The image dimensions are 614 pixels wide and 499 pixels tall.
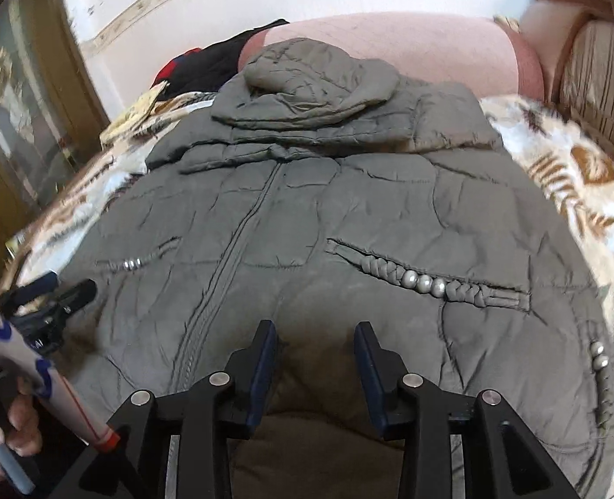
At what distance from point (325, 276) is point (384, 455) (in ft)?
0.347

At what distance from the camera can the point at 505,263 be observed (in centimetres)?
13.6

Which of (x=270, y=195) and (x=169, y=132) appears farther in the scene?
(x=169, y=132)

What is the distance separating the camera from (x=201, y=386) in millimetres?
69

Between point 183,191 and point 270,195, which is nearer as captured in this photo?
point 270,195

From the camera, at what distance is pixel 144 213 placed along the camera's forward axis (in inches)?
10.60

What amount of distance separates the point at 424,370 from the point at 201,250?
0.173 meters

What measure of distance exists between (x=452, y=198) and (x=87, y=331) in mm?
322

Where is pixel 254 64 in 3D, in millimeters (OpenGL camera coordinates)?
(-73, 256, -303)

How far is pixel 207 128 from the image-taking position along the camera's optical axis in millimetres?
305

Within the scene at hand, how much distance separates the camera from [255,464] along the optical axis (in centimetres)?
9.2

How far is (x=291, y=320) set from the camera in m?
0.143

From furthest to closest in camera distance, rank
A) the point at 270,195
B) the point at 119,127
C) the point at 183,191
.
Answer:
the point at 119,127
the point at 183,191
the point at 270,195

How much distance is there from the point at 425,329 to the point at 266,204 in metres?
0.163

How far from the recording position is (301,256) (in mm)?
178

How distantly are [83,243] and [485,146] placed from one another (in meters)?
0.498

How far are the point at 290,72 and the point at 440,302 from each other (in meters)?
0.296

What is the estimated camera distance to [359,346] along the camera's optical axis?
0.104m

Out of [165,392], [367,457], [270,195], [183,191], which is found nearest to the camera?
[367,457]

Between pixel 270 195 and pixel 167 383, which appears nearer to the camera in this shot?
pixel 167 383

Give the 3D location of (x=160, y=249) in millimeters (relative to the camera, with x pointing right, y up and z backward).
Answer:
(-129, 1, -213)

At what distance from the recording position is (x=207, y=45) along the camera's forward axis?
739 millimetres

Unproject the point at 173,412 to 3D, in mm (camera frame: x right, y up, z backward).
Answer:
(-40, -48, -62)
